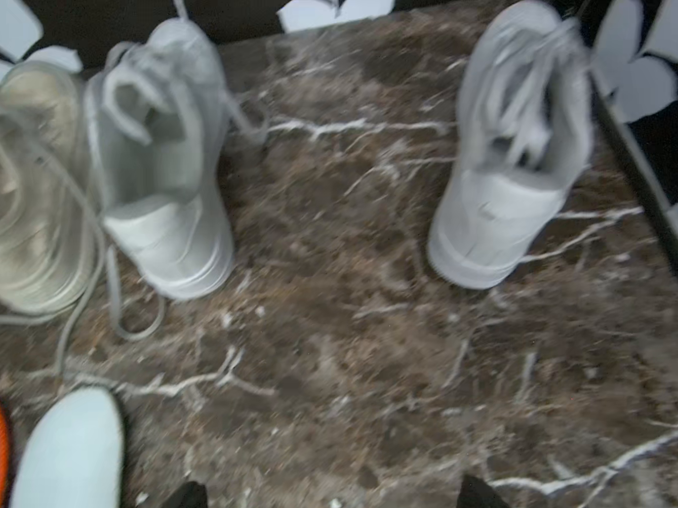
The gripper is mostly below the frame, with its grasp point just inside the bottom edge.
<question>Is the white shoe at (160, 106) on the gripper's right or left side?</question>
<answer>left</answer>
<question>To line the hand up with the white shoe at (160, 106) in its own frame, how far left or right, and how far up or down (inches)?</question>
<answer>4.7 inches left, 3.8 inches up</answer>
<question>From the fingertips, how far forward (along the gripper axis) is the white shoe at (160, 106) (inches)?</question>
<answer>around 8.3 inches</answer>
